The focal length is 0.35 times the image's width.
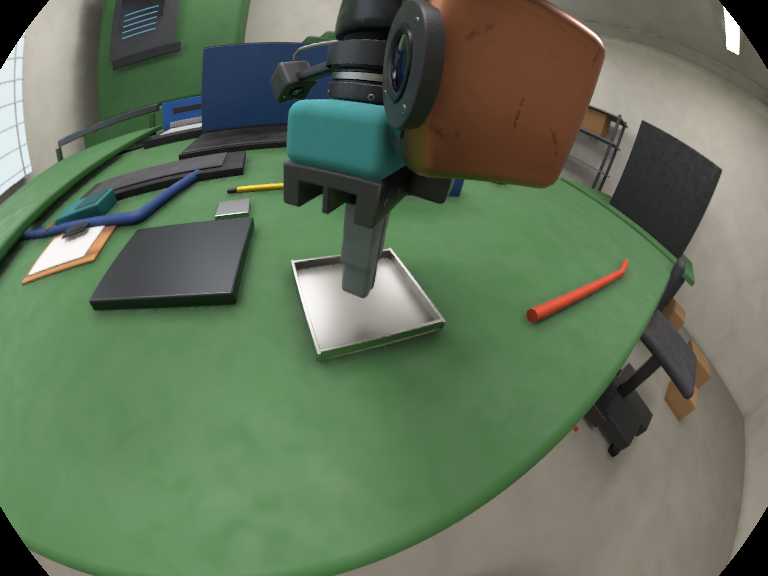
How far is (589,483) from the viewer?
69.6 centimetres

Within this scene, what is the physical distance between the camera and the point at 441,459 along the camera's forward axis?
143mm

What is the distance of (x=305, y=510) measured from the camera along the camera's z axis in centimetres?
10.7

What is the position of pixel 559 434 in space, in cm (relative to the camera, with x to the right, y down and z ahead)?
(14.4, 12.0, 16.1)

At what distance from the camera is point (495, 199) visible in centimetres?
56.5

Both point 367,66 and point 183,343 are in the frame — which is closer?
point 367,66

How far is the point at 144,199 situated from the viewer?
0.340m

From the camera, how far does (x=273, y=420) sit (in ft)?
0.478

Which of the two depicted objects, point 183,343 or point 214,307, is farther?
point 214,307

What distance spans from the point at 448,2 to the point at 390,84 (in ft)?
0.108

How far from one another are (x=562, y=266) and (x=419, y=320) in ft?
1.029

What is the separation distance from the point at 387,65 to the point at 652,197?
105.17 inches

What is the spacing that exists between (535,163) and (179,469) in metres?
0.234

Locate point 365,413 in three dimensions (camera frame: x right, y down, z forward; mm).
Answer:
(-12, 83, 162)

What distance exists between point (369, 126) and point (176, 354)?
20.7 centimetres

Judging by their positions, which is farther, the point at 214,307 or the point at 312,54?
the point at 312,54

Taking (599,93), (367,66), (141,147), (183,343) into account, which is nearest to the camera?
(367,66)

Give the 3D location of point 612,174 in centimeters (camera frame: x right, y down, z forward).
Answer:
(330.6, -164.2, 259.3)

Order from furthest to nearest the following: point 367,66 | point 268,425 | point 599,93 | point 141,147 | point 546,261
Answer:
point 599,93 > point 141,147 > point 546,261 > point 268,425 > point 367,66

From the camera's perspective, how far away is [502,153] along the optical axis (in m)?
0.067

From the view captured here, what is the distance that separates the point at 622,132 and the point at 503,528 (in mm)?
4369

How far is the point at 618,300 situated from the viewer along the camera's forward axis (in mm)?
338

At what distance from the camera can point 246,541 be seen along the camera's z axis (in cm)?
8.3
